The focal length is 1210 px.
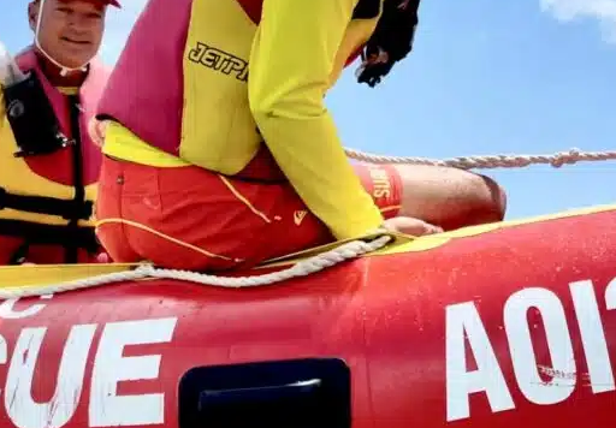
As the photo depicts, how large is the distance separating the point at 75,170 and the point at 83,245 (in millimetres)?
293

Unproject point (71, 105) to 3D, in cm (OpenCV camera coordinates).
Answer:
(-86, -39, 435)

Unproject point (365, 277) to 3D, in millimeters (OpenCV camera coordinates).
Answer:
(124, 137, 2637)

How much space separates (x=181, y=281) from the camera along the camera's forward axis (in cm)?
277

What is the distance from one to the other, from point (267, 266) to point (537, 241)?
61cm

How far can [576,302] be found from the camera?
2.46 metres

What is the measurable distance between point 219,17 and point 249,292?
2.05 ft

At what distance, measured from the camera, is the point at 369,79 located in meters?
3.17

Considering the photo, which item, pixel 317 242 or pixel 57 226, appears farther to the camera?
pixel 57 226

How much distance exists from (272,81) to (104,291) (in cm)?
65

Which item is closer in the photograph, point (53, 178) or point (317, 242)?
point (317, 242)

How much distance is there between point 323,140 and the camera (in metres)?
2.64

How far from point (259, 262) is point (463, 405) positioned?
25.6 inches

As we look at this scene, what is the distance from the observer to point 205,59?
2727mm

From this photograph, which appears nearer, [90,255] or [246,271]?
[246,271]

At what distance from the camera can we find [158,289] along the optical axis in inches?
109

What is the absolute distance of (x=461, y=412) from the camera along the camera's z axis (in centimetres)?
242

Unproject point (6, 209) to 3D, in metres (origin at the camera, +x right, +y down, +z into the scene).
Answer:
(-1.08, -0.02, 4.32)

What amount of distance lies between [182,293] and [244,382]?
12.1 inches

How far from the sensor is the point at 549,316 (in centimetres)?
245

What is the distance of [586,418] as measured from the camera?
239 centimetres
